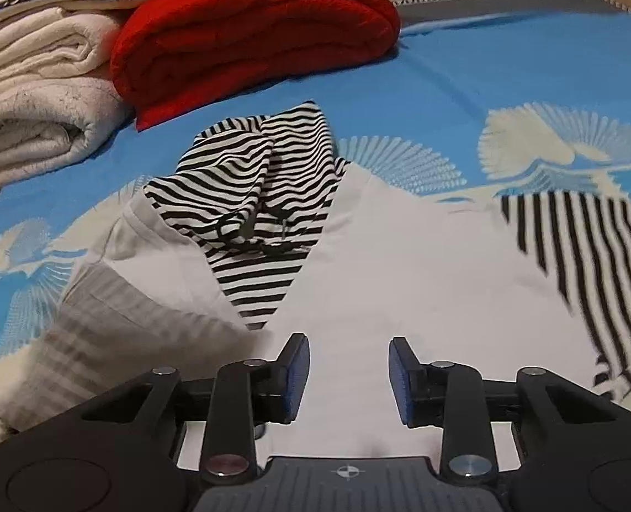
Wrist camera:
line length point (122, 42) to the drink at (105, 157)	can't see any drink
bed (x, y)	(546, 59)
